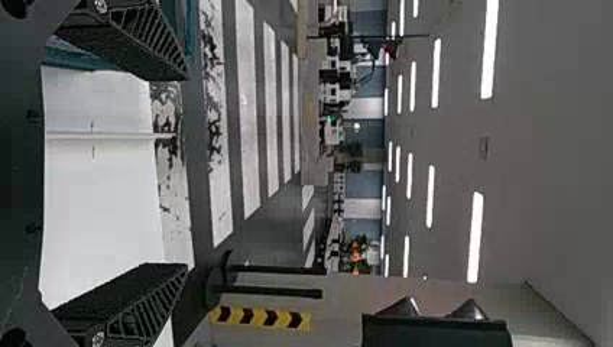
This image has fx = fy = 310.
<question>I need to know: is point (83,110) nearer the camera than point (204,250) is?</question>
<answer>Yes.</answer>
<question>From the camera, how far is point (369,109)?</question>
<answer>47.0 feet.</answer>
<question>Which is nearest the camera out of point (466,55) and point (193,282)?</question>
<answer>Point (193,282).</answer>
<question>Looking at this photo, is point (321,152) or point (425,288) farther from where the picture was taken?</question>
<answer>Point (321,152).</answer>
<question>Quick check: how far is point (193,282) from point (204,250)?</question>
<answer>0.8 feet.</answer>
